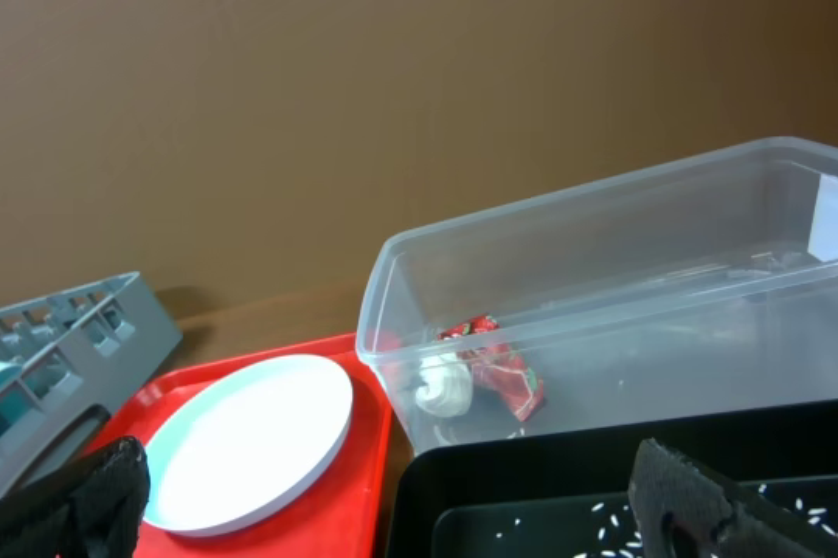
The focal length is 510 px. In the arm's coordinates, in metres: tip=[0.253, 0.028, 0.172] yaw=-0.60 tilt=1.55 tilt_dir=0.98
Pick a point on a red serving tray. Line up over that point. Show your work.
Red serving tray: pixel (323, 526)
Where the gripper would land: below the image
Offset right in the image ≈ -0.104 m
Offset up in the image ≈ 0.145 m
Image right, in the arm's axes = (cos(yaw), sin(yaw)) = (cos(-0.60), sin(-0.60)) = (0.825, -0.565)
Image up, in the arm's axes = (-sin(yaw), cos(yaw)) = (0.565, 0.825)
Move = offset right × image right + offset up × image up = -0.104 × (0.825, -0.565) + 0.145 × (0.565, 0.825) = (-0.004, 0.178) m
Target = tip + move = (0.253, 0.028) + (-0.004, 0.178) = (0.249, 0.206) m
Length of the move = √((-0.004)² + 0.178²) = 0.178 m
Lined up to begin with (within 0.02 m)? 0.178 ≥ 0.02, so no
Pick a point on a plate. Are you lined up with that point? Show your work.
Plate: pixel (244, 448)
Where the gripper would land: below the image
Offset right in the image ≈ -0.185 m
Offset up in the image ≈ 0.235 m
Image right, in the arm's axes = (cos(yaw), sin(yaw)) = (cos(-0.60), sin(-0.60)) = (0.825, -0.565)
Image up, in the arm's axes = (-sin(yaw), cos(yaw)) = (0.565, 0.825)
Move = offset right × image right + offset up × image up = -0.185 × (0.825, -0.565) + 0.235 × (0.565, 0.825) = (-0.020, 0.298) m
Target = tip + move = (0.253, 0.028) + (-0.020, 0.298) = (0.233, 0.326) m
Length of the move = √((-0.020)² + 0.298²) = 0.299 m
Lined up (within 0.02 m)? 0.299 ≥ 0.02, so no
